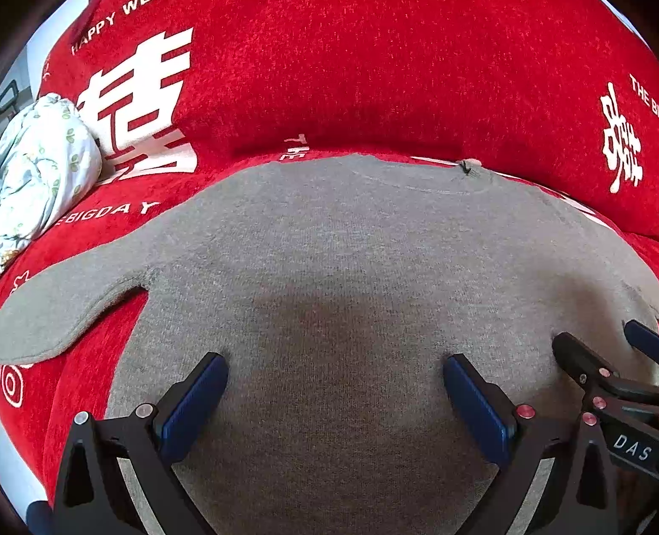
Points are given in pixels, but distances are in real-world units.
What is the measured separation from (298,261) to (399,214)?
88 millimetres

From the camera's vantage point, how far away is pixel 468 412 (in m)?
0.075

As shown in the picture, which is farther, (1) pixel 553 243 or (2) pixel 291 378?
(1) pixel 553 243

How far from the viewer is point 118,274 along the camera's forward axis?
0.140 m

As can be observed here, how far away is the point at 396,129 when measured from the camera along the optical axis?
28.8 centimetres

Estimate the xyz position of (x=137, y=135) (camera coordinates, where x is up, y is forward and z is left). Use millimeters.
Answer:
(228, 312, 324)

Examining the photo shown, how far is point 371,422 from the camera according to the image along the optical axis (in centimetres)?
8.9

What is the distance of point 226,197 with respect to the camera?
219 millimetres

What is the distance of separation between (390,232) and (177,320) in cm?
14.3

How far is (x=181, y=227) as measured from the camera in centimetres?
18.9

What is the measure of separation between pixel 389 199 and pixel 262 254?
0.115 metres

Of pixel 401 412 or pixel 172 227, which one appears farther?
pixel 172 227

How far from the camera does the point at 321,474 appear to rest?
0.243 ft

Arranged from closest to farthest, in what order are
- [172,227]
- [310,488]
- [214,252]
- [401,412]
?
[310,488] < [401,412] < [214,252] < [172,227]

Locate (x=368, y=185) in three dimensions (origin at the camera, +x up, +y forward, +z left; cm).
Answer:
(7.5, 22.8, -3.6)

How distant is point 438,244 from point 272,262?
0.108 m

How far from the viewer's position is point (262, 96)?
0.270 m

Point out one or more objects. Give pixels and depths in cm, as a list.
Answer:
- grey knit sweater (333, 254): 15.6 cm
- red sofa (375, 77): 24.1 cm
